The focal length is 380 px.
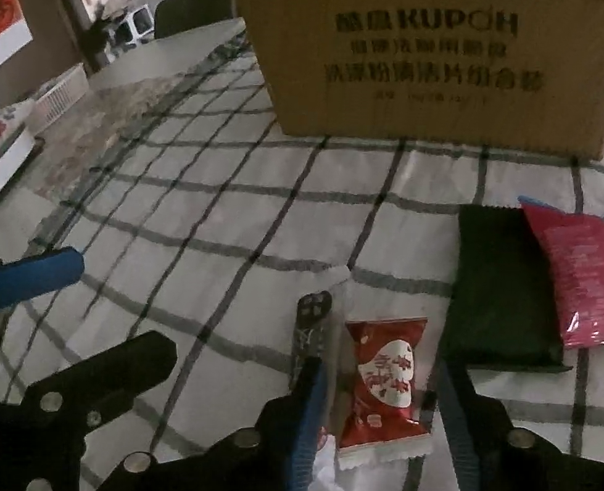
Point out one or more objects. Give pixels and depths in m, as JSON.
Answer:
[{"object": "dark green packet", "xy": [501, 296], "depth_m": 0.142}, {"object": "brown cardboard box", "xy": [439, 31], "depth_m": 0.170}, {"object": "checked tablecloth", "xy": [192, 222], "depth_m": 0.258}, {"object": "thin dark stick packet", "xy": [311, 339], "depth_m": 0.153}, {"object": "pink packet", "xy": [593, 284], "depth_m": 0.115}, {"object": "small red packet", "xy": [387, 388], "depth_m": 0.125}]

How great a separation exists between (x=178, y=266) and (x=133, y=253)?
0.174ft

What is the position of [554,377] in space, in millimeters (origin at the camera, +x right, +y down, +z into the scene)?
(97, 52, 119)

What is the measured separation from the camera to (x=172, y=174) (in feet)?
1.033

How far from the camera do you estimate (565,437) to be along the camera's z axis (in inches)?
4.05

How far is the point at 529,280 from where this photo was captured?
140mm

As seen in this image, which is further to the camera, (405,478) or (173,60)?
(173,60)

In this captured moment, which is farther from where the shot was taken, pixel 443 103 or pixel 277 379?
pixel 443 103

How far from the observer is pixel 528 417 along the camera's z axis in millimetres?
114

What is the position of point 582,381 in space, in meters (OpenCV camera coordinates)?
(0.108, 0.054, 0.113)

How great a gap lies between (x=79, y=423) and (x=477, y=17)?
0.750 ft

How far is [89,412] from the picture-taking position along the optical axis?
0.083 metres

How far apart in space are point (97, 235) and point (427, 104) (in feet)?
0.906

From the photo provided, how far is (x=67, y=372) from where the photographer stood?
87 mm

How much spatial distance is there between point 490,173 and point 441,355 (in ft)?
0.393

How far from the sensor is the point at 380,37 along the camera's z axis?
0.190 meters

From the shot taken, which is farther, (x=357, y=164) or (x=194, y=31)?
(x=194, y=31)

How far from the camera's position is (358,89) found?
22.5 cm
